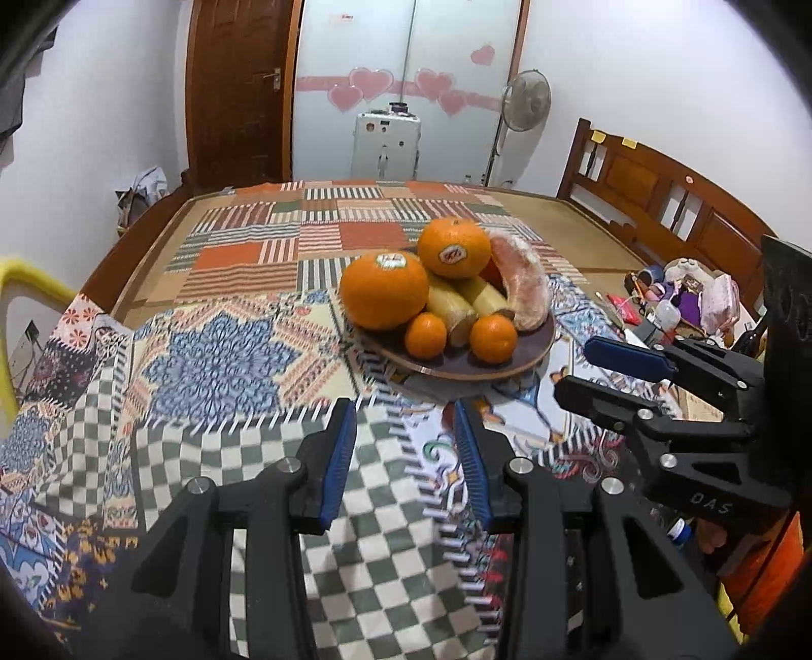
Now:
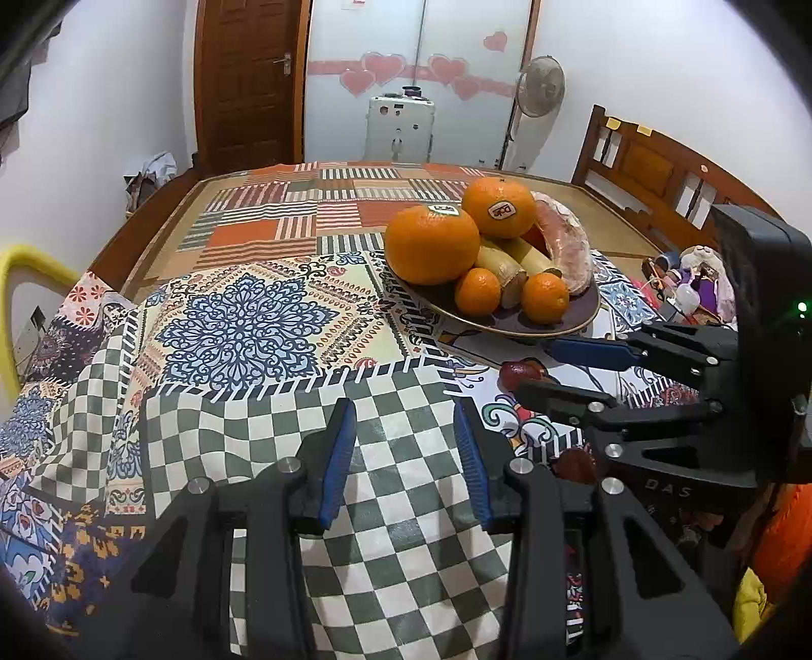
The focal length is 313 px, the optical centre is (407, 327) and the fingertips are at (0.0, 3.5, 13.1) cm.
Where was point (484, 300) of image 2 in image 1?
[428, 346]
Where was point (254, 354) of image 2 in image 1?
[226, 391]
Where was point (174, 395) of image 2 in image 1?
[159, 428]
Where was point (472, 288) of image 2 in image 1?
[418, 334]
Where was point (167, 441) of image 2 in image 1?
[154, 467]
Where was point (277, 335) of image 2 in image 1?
[247, 374]
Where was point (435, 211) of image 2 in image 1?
[381, 264]
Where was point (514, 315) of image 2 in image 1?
[464, 354]
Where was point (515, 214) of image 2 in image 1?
[465, 258]
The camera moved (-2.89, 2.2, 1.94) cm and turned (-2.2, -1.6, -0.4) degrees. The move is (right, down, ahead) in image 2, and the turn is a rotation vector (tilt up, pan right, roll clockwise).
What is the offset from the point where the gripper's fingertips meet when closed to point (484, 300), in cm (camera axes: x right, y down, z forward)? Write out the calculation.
Match in image 1: (428, 346)
Lens distortion: small
Corrected for the turn = (428, 346) rotated by (2.2, 1.6, 0.4) degrees = (437, 334)
Parallax in x = 437 - 484 = -47 px
Pixels from centre = 437 - 407 = 30 px
Depth = (focal length * move right - pixels from centre * move ahead) / parallax = (313 * (-2.89) - 30 * 1.94) / (-47) = (-904.57 - 58.2) / (-47) = -962.77 / (-47) = 20.5 cm
Right of the camera ~ 5.2 cm
Down from the camera ~ -1.8 cm
From the fingertips = (right, down, depth) - fingertips = (5.2, -1.8, 20.5) - (0.0, 3.5, 13.1) = (5.2, -5.3, 7.4) cm
Between the fingers? no
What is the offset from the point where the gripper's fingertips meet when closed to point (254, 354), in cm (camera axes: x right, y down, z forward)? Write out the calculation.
Match in image 1: (226, 391)
Lens distortion: too large to triangulate
Depth ~ 19.3 cm
Right of the camera ~ -10.4 cm
Down from the camera ~ 1.9 cm
From the fingertips = (right, down, depth) - fingertips = (-10.4, 1.9, 19.3) - (0.0, 3.5, 13.1) = (-10.4, -1.6, 6.2) cm
Between the fingers? no
